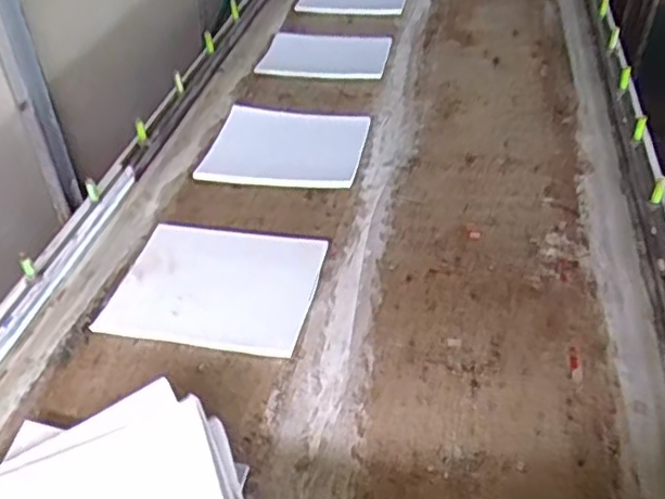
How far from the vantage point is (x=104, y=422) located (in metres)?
0.663

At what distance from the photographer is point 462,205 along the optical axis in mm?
1028

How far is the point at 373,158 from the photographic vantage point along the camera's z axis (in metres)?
1.119

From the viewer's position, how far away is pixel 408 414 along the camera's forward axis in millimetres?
762

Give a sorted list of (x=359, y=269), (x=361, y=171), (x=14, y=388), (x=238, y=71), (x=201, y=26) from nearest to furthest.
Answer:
1. (x=14, y=388)
2. (x=359, y=269)
3. (x=361, y=171)
4. (x=238, y=71)
5. (x=201, y=26)

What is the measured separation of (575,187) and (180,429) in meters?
0.710

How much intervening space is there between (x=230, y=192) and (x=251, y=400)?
1.354ft

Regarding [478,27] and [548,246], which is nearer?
[548,246]

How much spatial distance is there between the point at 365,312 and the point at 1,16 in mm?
890

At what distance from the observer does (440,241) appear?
0.983 metres

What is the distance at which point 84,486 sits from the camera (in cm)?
62.2

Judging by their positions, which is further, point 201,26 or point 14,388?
point 201,26

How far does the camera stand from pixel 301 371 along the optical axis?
0.809m

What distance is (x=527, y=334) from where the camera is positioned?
0.835 metres

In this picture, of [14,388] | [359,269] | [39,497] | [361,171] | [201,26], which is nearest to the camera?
[39,497]

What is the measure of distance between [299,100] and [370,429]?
709 millimetres

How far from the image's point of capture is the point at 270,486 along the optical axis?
27.53 inches

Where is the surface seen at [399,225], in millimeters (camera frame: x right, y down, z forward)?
(100, -36, 1003)

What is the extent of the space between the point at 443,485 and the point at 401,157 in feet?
1.937

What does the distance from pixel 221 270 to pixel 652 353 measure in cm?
55.2

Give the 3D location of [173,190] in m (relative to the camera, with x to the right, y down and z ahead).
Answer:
(-0.256, -0.095, 1.088)

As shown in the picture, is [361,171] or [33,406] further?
[361,171]

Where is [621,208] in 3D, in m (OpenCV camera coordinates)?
(0.431, -0.061, 1.003)
